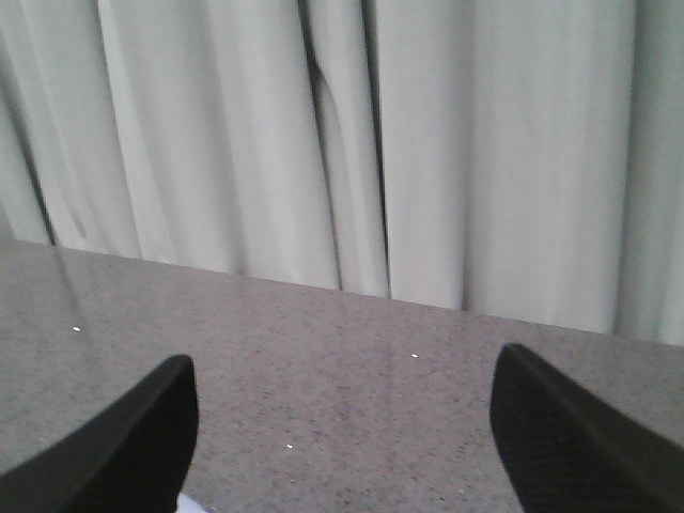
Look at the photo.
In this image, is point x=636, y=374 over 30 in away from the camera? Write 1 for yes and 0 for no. 0
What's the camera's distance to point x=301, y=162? 0.672 m
